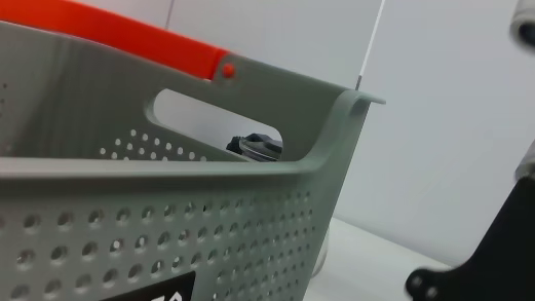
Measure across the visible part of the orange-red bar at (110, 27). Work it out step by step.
Actual span ≈ 2.2 cm
Edges: (106, 44), (115, 13)
Span in the image = √((115 − 106)² + (44 − 13)²) = 32 px
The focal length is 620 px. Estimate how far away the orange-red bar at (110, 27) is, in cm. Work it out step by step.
Distance from the camera = focal length × actual span / span in the image = 620 × 2.2 / 32 = 42.6 cm
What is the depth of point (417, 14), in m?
0.85
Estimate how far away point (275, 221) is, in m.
0.28
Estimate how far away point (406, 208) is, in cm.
87.9
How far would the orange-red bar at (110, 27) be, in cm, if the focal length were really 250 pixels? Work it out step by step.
Distance from the camera = focal length × actual span / span in the image = 250 × 2.2 / 32 = 17.2 cm
